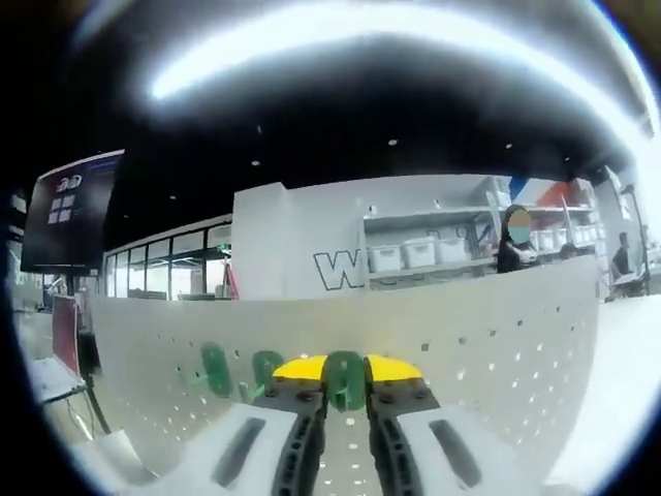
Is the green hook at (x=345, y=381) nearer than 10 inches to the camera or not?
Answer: Yes.
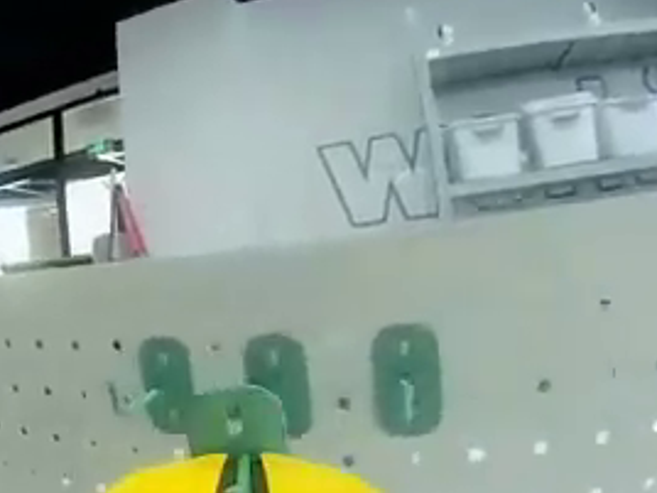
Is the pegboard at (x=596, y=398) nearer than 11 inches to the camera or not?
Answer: Yes.
